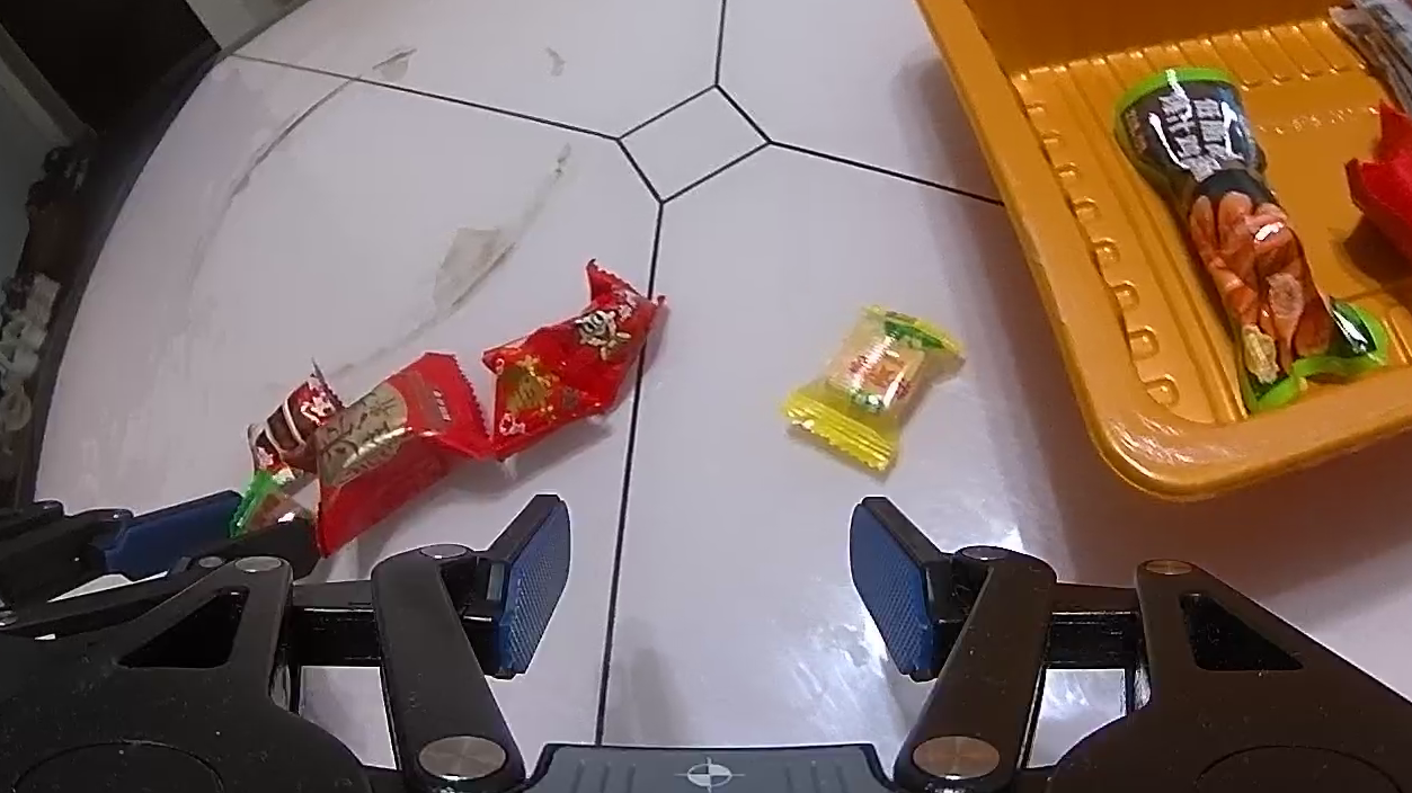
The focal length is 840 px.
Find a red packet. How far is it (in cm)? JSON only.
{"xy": [1408, 199], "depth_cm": 17.3}
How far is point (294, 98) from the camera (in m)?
0.443
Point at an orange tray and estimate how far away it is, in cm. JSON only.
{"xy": [993, 74], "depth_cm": 19.3}
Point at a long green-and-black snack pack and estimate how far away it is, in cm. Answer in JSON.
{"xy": [1228, 233], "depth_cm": 19.3}
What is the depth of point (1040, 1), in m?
0.263
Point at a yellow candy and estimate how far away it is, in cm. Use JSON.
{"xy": [875, 380], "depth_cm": 21.7}
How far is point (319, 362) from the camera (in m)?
0.302
